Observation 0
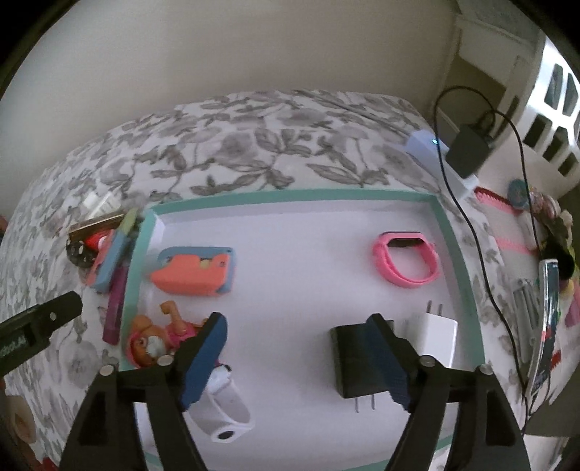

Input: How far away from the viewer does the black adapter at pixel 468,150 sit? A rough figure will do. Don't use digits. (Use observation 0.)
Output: Eighteen centimetres
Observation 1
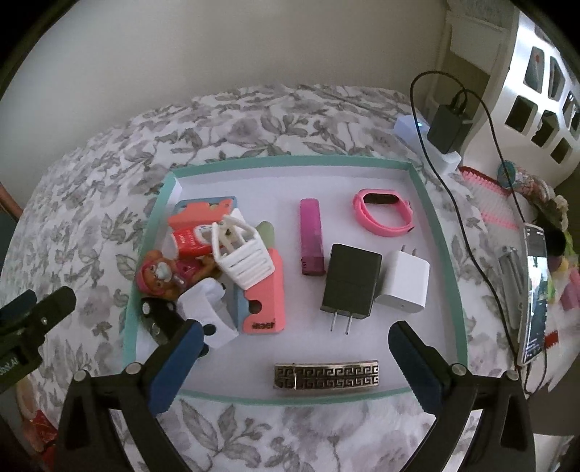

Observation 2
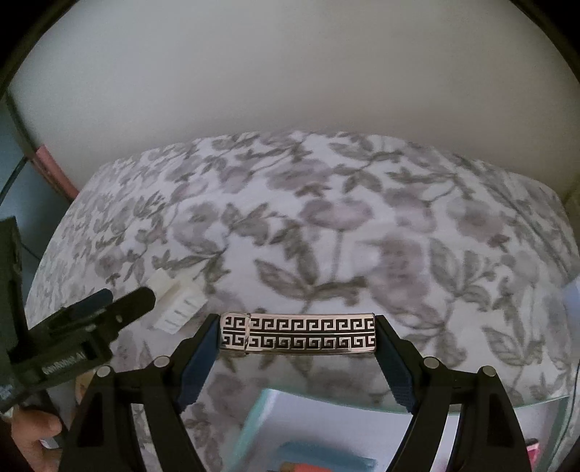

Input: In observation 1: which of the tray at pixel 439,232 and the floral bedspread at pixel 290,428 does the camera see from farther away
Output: The tray
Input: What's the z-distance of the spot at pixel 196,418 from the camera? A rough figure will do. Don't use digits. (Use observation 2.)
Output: Fourteen centimetres
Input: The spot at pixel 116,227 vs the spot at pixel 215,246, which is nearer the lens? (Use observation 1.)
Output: The spot at pixel 215,246
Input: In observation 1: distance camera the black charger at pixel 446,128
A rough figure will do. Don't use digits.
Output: Twenty-one centimetres
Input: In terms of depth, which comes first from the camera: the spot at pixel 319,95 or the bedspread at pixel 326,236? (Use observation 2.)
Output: The bedspread at pixel 326,236
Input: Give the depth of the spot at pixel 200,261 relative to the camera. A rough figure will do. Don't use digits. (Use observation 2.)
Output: Twenty-one centimetres
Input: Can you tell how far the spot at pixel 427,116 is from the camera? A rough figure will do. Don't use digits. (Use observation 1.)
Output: Forty-three centimetres
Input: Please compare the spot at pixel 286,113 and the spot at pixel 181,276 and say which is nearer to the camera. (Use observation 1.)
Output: The spot at pixel 181,276
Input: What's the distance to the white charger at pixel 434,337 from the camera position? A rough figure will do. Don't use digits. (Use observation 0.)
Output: Thirteen centimetres
